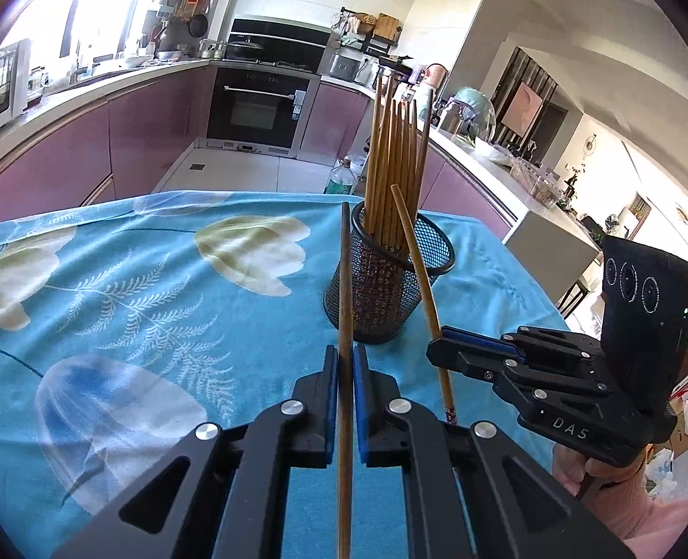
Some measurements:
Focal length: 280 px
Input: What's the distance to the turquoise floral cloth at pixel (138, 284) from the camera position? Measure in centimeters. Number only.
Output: 20
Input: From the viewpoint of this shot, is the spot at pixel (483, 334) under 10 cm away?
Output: Nope.
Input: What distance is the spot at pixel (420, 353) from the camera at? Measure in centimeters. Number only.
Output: 25
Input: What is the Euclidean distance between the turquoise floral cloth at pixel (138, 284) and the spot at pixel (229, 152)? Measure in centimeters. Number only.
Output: 223
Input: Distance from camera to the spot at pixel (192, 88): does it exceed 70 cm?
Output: Yep.
